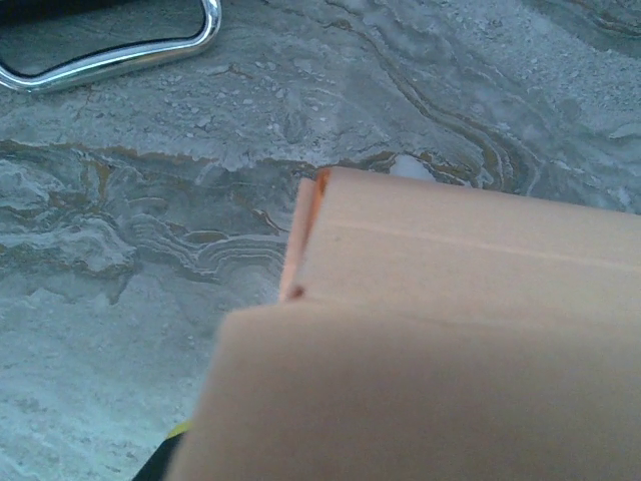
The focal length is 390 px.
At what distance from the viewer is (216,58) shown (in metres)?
0.191

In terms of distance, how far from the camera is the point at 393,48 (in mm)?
202

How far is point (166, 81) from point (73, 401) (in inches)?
5.53

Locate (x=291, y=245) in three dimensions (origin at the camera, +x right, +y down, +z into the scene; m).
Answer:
(-0.014, 0.002, 0.162)

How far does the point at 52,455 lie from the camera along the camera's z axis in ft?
0.436

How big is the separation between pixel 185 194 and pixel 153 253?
0.091 ft

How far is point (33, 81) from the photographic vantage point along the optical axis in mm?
166

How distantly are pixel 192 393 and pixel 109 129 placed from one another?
0.119m

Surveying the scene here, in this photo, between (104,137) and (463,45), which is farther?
(463,45)

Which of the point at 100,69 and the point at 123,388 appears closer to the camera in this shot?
the point at 123,388

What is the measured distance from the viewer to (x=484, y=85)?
20.0cm

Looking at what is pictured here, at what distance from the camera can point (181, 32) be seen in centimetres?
19.3

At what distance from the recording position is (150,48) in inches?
6.95

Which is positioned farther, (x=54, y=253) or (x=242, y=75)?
(x=242, y=75)

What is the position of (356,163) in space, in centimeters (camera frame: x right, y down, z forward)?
(1.4, -3.5, 17.9)

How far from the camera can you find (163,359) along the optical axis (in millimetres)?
146

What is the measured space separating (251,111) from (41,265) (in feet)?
0.355
